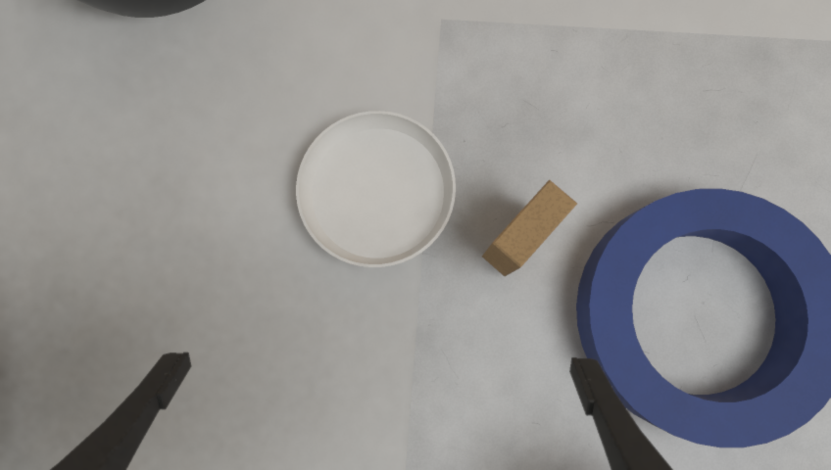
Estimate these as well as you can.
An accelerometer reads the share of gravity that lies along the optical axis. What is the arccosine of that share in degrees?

8

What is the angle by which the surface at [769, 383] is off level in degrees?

90

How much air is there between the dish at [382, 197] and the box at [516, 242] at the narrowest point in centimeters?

2.2

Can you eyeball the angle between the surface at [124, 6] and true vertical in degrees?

11

